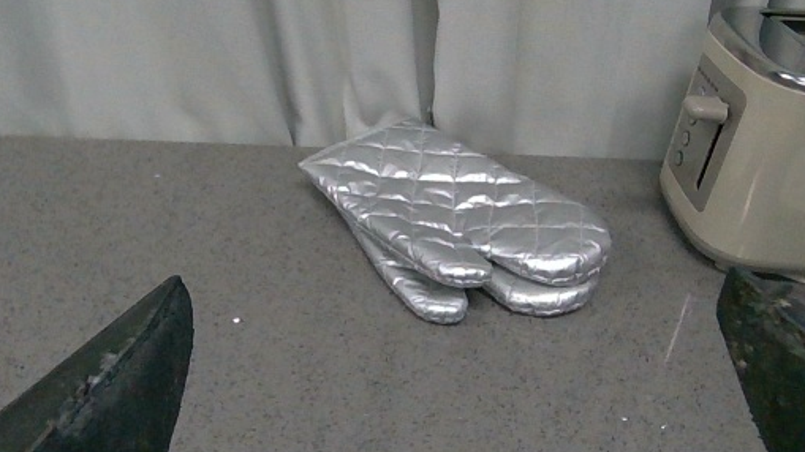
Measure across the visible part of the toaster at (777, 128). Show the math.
Real size: about 22.3 cm
Opposite edges: (777, 11), (777, 272)
Size in the image = 272 - 11 = 261 px
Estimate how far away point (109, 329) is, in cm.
8.3
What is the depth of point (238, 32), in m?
0.620
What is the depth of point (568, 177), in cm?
65.9
